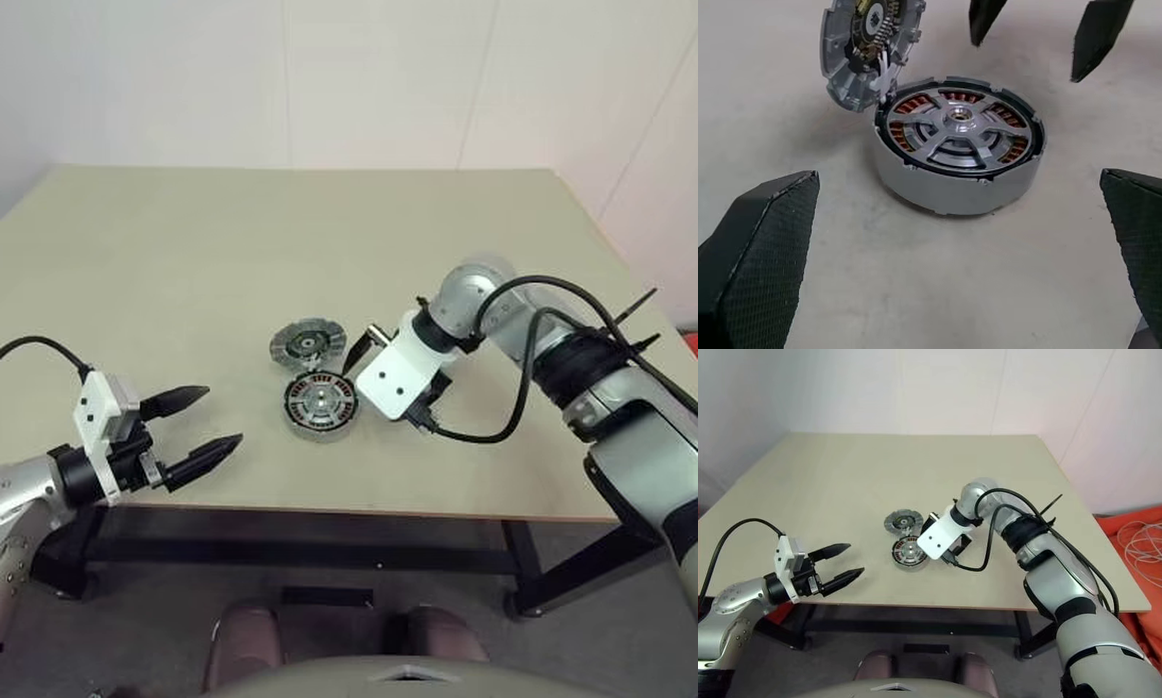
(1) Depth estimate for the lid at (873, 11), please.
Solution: 194 mm
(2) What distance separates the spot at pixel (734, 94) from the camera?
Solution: 266 mm
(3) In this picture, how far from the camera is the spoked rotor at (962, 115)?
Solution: 228 mm
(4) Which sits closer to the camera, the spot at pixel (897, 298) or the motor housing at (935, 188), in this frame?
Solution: The spot at pixel (897, 298)
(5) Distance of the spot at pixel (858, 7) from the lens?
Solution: 181 mm
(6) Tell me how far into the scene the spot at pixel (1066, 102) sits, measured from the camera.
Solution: 291 mm
